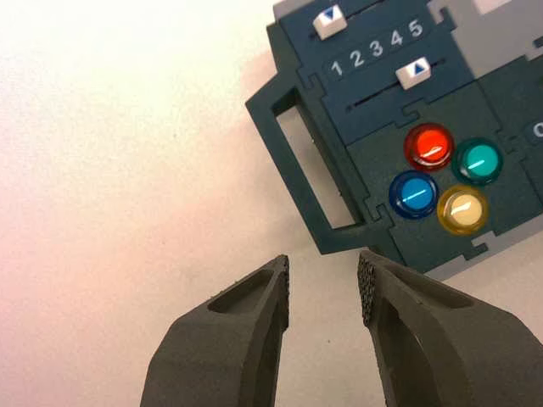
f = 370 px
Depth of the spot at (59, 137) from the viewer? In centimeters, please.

36.9 cm

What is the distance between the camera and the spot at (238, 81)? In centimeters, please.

34.9 cm

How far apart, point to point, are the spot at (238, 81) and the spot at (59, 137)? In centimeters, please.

18.2 cm

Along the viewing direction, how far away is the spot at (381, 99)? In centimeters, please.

24.7 cm

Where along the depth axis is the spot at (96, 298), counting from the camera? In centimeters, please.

35.9 cm

